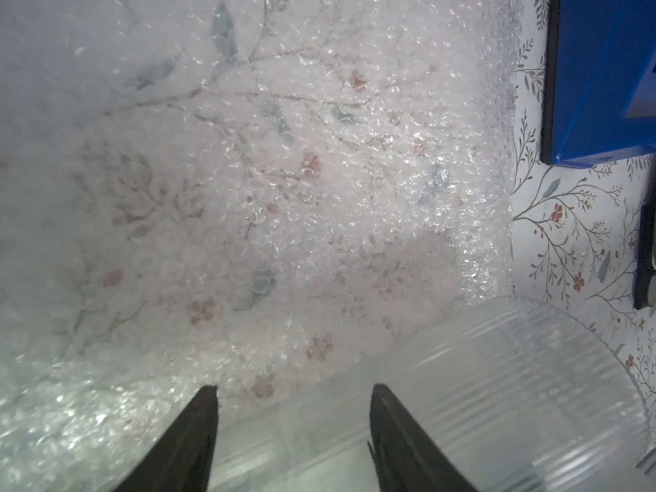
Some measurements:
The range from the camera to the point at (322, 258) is 5.8 inches.
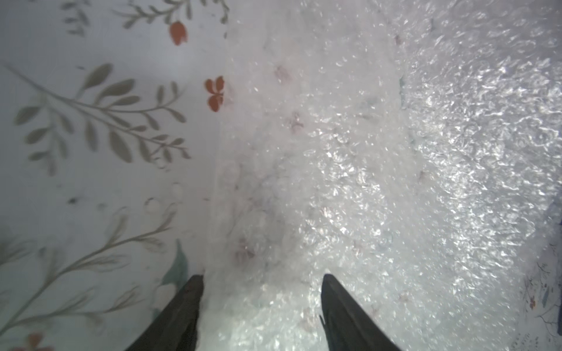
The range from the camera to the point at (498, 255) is 7.3 inches.
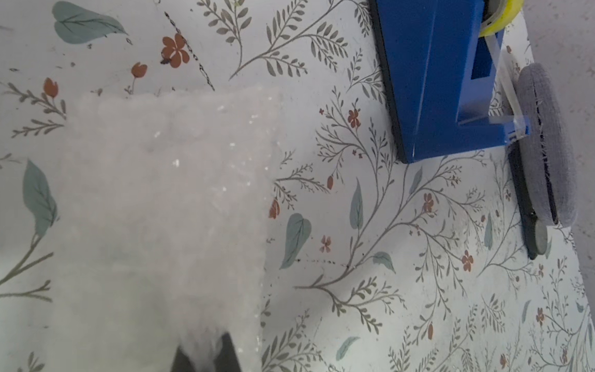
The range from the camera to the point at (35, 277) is 4.7 inches.
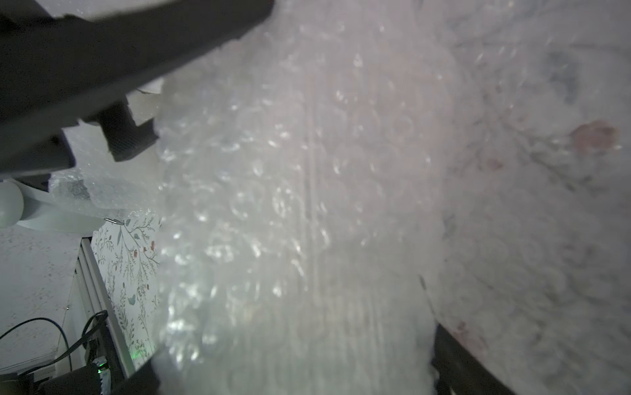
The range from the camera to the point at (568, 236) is 3.4 inches.
